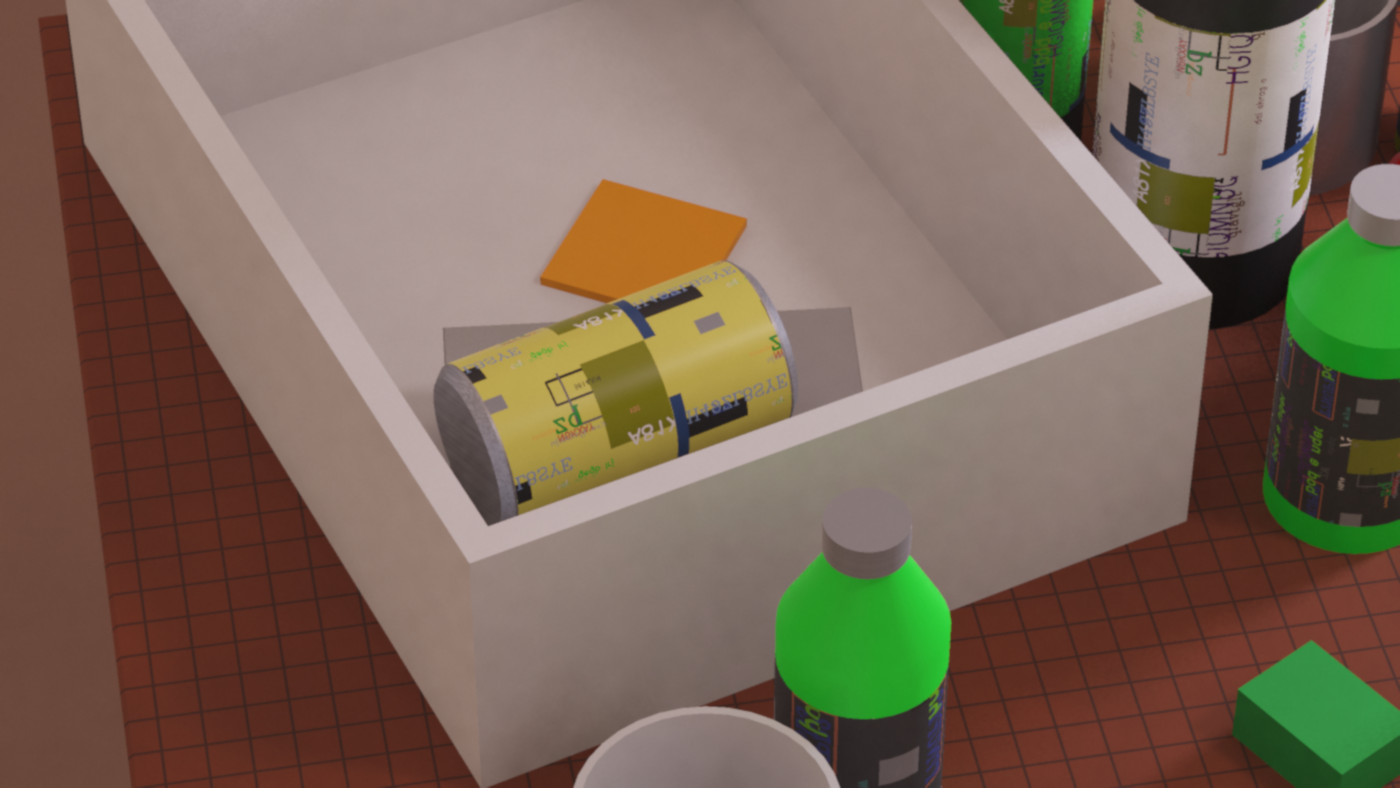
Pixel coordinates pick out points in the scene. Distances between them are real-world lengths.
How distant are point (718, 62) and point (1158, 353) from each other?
0.34 meters

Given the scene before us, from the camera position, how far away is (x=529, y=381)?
156.8 centimetres

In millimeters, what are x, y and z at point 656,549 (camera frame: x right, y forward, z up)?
(-15, 1540, -55)

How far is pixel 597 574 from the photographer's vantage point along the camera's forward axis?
153.4 centimetres

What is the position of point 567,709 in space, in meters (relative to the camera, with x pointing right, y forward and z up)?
(-0.048, 1.576, -0.114)

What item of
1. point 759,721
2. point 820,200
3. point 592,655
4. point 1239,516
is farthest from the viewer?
point 820,200

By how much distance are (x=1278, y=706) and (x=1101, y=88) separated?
0.909ft

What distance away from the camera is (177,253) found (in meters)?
1.75

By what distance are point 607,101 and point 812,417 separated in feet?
1.11

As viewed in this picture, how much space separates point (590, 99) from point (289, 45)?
0.426ft

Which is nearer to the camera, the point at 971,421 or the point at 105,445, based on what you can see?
the point at 971,421

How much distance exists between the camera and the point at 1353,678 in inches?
62.49

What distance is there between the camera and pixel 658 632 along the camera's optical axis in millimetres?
1571

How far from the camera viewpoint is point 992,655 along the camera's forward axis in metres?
1.63

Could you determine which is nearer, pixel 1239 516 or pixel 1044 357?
pixel 1044 357

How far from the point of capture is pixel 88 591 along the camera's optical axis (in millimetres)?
2691

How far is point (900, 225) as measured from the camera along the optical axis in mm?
1796

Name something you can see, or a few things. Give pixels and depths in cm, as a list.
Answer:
- can (615, 391): 157.3 cm
- bottle (866, 649): 146.1 cm
